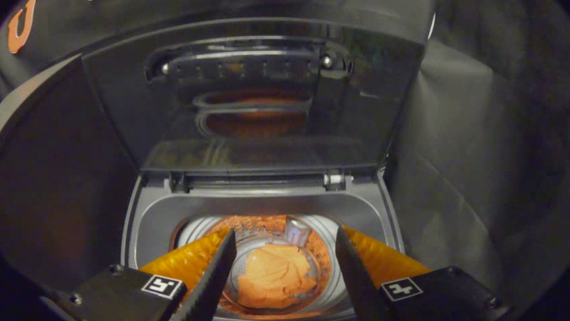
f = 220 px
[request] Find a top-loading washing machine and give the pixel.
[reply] x=151, y=219
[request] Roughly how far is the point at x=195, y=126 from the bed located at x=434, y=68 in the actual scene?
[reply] Not visible.
